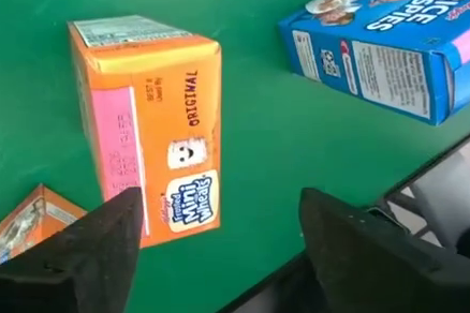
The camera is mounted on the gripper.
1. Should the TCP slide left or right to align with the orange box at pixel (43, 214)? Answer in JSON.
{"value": "left"}
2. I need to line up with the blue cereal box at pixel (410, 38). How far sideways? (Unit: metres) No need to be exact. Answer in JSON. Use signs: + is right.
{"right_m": 0.09}
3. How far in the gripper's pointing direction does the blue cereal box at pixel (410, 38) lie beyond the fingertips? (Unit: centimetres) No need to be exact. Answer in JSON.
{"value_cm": 7}
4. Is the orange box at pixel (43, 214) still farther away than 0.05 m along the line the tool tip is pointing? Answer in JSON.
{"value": true}
